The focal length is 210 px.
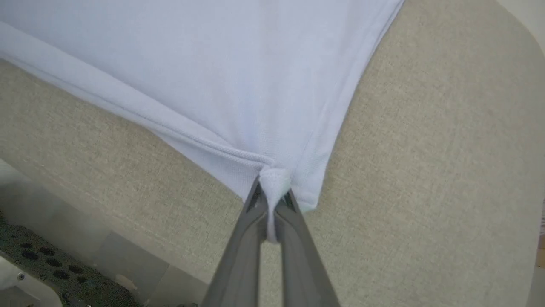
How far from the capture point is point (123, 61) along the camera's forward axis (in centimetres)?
14.6

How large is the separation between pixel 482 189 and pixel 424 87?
11.2 cm

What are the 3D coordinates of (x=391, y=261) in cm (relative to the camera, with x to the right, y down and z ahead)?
(10.0, 9.0, 17.0)

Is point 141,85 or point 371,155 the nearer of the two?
point 141,85

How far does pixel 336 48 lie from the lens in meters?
0.173

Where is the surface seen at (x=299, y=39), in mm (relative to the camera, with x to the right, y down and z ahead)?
(23, -90, 167)

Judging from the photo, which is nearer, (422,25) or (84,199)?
(84,199)

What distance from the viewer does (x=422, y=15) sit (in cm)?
21.5

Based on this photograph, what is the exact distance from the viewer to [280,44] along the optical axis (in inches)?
6.43

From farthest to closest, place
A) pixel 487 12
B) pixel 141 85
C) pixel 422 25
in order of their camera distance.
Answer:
pixel 487 12
pixel 422 25
pixel 141 85

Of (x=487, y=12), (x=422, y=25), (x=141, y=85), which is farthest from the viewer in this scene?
(x=487, y=12)

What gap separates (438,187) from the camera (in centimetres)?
18.1

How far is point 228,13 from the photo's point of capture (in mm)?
161

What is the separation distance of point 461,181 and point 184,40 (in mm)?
265

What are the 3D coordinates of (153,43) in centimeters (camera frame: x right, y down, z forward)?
(-8.5, -7.9, 15.1)

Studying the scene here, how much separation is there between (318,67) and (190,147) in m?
0.117

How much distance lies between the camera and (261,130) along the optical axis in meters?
0.152

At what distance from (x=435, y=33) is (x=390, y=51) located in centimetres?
7.3

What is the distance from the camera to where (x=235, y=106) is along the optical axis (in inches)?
6.02

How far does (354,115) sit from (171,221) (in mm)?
167

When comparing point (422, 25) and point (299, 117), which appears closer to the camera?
point (299, 117)

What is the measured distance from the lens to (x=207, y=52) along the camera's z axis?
0.509 feet

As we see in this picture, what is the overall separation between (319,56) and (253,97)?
65 mm
